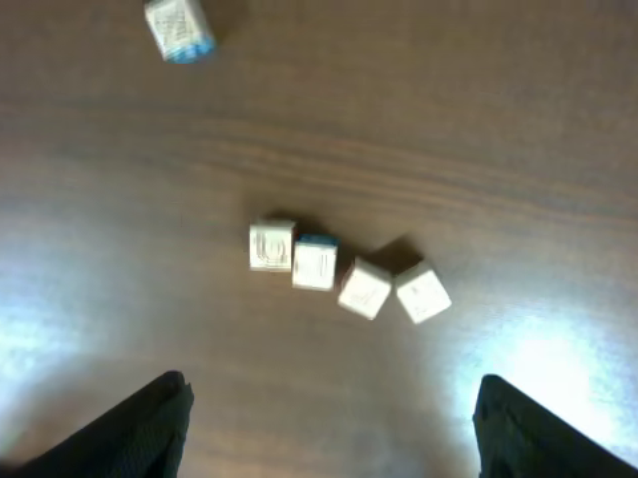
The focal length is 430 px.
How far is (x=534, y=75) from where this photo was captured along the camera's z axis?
29.8 centimetres

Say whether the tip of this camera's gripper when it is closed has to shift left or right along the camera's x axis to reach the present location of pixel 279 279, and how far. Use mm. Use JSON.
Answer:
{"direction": "left", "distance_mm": 34}

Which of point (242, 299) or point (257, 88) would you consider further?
point (242, 299)

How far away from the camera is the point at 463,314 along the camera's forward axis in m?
0.344

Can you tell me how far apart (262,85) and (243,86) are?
14 millimetres

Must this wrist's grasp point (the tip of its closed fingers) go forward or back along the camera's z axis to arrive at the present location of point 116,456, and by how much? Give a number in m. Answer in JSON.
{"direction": "back", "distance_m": 0.029}

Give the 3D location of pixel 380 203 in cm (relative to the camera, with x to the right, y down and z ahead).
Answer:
(4.7, -2.7, 32.8)

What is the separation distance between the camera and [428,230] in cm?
33.0

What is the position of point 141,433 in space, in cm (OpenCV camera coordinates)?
(-3.0, 3.3, 7.4)

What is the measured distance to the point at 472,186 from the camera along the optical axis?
32.0 centimetres

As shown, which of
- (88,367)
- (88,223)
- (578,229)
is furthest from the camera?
(88,367)

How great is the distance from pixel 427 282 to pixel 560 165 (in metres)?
0.131

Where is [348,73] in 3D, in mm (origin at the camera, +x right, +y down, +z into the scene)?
(22, -119, 308)

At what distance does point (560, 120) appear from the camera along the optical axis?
30.3 cm

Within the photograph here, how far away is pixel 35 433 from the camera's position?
1.338ft

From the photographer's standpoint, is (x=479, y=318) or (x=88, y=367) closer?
(x=479, y=318)

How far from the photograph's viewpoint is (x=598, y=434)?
1.181 feet

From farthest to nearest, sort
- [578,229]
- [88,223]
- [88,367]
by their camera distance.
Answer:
[88,367]
[88,223]
[578,229]

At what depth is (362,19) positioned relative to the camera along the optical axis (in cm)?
29.9

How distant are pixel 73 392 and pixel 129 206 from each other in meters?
0.186

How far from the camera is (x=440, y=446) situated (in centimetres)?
37.5

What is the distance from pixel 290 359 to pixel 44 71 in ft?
0.967

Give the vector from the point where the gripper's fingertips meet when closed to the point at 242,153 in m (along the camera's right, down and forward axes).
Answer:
(-0.060, -0.100, 0.234)

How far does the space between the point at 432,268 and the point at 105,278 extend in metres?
0.265

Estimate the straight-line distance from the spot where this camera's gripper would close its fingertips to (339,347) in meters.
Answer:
0.271

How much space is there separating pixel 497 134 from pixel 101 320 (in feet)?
1.162

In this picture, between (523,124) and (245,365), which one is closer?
(523,124)
